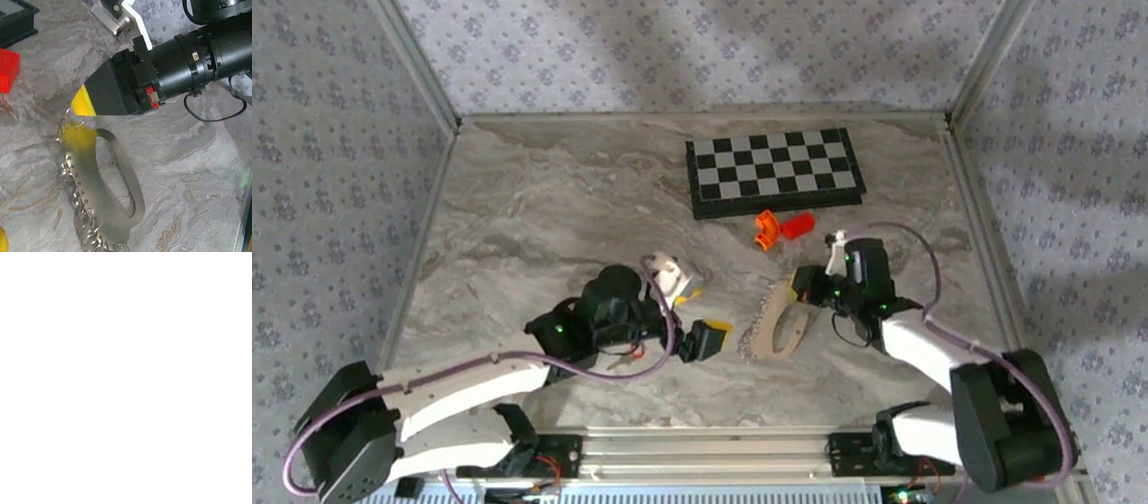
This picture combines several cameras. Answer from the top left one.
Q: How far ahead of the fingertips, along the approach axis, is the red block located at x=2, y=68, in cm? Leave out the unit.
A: 27.5
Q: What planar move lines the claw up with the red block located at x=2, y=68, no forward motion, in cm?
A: 16.9 to the left / 2.7 up
